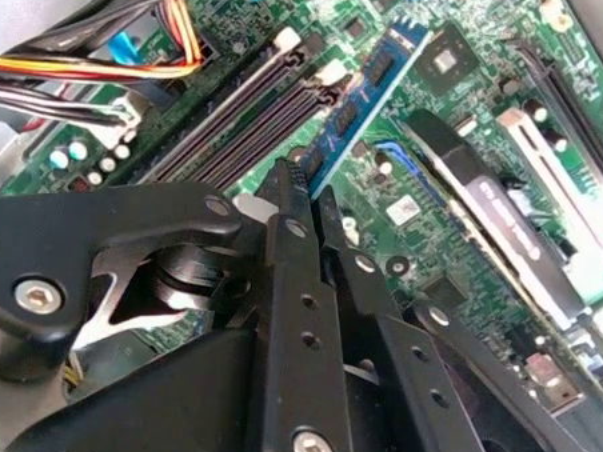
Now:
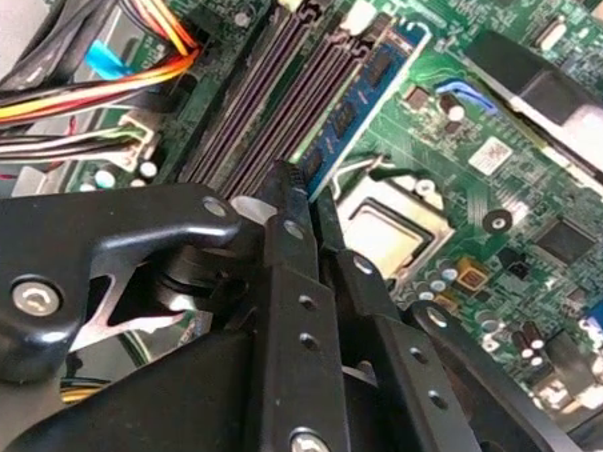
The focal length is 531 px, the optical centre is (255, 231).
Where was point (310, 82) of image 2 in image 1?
[278, 113]
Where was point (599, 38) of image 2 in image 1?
[497, 138]
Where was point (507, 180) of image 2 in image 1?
[411, 233]
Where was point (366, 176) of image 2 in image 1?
hidden
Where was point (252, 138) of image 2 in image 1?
[218, 148]
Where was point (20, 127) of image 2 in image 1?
[33, 81]
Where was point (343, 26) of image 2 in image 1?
[318, 75]
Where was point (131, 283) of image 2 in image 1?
on the gripper
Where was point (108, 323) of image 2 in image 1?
on the gripper
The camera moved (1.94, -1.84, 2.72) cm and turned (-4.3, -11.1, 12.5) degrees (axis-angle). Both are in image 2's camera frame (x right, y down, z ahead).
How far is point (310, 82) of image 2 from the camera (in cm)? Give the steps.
Match in image 1: (278, 113)
Lens distortion: small
With the camera's turn undone = (278, 113) rotated by (4.3, 11.1, -12.5) degrees = (352, 54)
Parallax in x = 352 - 310 = 42 px
Pixels from centre = 352 - 255 = 97 px
Depth = (focal length × move right - pixels from centre × move ahead) / parallax = (531 × 1.94 - 97 × 2.72) / 42 = (1030.14 - 263.84) / 42 = 766.3 / 42 = 18.2 cm
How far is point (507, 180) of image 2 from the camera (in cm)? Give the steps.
Match in image 1: (411, 233)
Lens distortion: small
With the camera's turn undone = (411, 233) rotated by (4.3, 11.1, -12.5) degrees = (523, 143)
Parallax in y = 143 - 180 = -37 px
Pixels from centre = 143 - 231 = -88 px
Depth = (focal length × move down - pixels from centre × move ahead) / parallax = (531 × (-1.84) - (-88) × 2.72) / (-37) = (-977.04 - (-239.36)) / (-37) = -737.68 / (-37) = 19.9 cm
